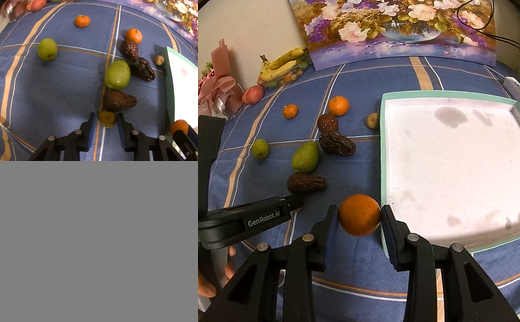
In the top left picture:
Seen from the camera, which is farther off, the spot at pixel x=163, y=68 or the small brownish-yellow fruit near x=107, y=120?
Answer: The spot at pixel x=163, y=68
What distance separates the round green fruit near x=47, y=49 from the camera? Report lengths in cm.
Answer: 12.8 centimeters
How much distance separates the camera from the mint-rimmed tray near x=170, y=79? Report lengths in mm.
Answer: 143 millimeters
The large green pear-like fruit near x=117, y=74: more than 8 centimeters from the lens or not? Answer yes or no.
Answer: Yes
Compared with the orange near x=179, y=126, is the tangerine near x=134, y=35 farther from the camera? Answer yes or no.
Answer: Yes
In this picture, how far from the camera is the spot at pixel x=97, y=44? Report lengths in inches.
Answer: 6.8 inches
